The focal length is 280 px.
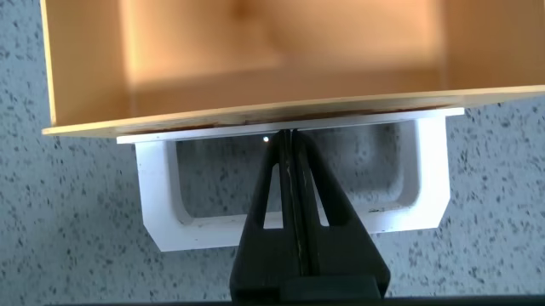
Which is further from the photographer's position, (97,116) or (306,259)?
(97,116)

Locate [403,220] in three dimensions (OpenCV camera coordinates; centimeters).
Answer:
(6.6, 3.3, 13.3)

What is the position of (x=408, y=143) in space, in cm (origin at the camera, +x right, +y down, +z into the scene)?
(7.3, -0.4, 14.1)

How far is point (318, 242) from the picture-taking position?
0.249ft

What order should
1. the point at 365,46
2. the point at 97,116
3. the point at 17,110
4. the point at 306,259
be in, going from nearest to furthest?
the point at 306,259 < the point at 97,116 < the point at 365,46 < the point at 17,110

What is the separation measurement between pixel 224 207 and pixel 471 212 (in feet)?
0.509

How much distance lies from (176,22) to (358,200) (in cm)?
14.5

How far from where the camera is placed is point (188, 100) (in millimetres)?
141

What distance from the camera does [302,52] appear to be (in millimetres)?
140

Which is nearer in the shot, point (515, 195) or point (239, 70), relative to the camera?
point (239, 70)

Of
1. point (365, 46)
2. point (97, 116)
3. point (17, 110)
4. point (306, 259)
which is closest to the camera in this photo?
point (306, 259)

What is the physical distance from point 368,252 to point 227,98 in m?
0.099

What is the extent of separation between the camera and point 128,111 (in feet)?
0.456

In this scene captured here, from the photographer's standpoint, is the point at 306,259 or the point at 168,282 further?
the point at 168,282

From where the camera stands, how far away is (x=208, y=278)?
170 millimetres

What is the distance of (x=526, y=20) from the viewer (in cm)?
10.7

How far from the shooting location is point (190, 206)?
17.0 centimetres

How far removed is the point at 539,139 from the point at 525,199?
3.8 cm

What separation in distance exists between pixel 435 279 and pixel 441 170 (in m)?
0.085

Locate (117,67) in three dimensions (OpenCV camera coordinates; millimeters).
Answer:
(-74, -42, 134)

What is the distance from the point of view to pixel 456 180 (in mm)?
171

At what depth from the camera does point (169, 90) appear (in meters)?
0.141

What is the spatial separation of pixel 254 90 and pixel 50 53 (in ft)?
0.275
